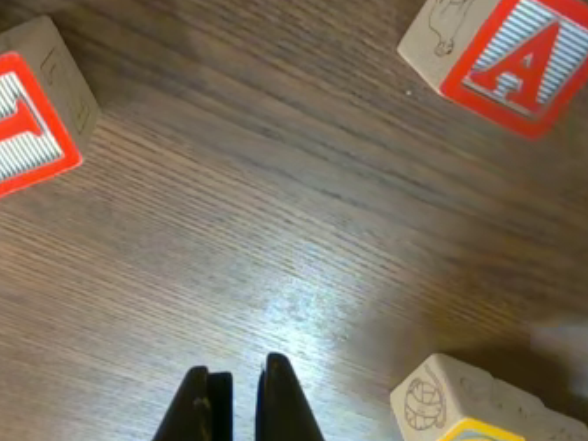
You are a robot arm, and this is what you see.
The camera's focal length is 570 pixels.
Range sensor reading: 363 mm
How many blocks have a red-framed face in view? Two blocks have a red-framed face in view.
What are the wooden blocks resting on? A brown wood-grain surface
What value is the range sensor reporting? The range sensor is reporting 363 mm.
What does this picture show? A dark gripper reaches over a brown wood-grain surface with wooden toy blocks around the edges of the view.
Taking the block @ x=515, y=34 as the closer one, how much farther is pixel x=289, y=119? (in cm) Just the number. 3.7
